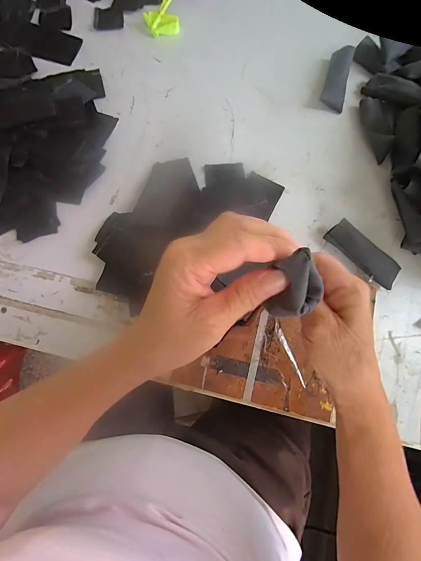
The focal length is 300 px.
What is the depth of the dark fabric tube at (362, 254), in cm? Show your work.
Opposite edges: (331, 227), (394, 281)
Physical size ≈ 10.8 cm
Size in the image = sqrt((394 - 331)^2 + (281 - 227)^2) = 83 px
Distance from the camera = focal length * physical size / size in the image = 300 * 10.8 / 83 = 39.0 cm
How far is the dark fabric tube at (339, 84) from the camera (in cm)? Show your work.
Opposite edges: (346, 45), (332, 111)
Physical size ≈ 10.4 cm
Size in the image = sqrt((346 - 332)^2 + (111 - 45)^2) = 67 px
Distance from the camera = focal length * physical size / size in the image = 300 * 10.4 / 67 = 46.6 cm
